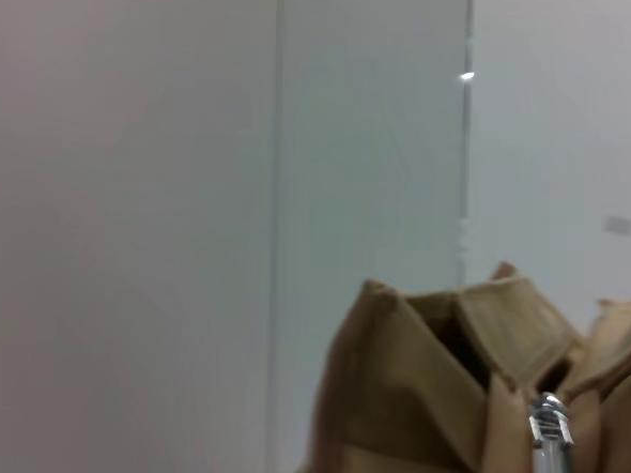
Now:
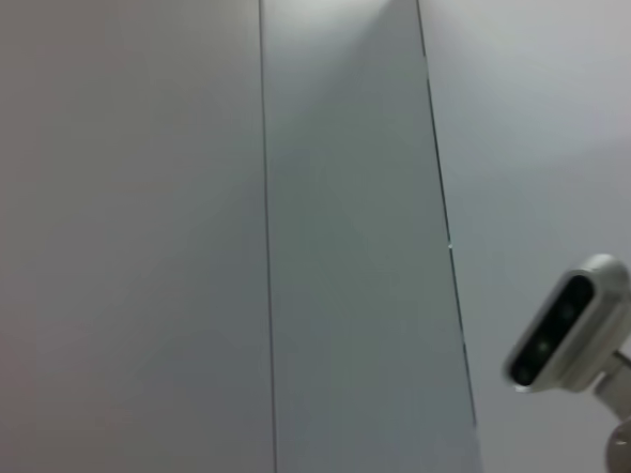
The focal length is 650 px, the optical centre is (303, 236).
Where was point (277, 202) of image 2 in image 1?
out of view
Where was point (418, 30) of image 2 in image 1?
out of view
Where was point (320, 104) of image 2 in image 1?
out of view
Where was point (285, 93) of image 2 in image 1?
out of view
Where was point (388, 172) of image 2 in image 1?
out of view
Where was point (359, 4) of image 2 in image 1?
out of view
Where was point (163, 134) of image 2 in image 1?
out of view
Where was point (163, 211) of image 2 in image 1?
out of view
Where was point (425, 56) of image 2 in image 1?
out of view
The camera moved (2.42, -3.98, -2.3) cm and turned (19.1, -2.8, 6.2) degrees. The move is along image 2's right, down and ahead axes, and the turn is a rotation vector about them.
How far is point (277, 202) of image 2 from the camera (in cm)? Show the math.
Match in image 1: out of view, so can't triangulate
Estimated depth ≈ 75.6 cm
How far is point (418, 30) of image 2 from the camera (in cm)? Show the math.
Match in image 1: out of view, so can't triangulate
Estimated depth ≈ 112.4 cm
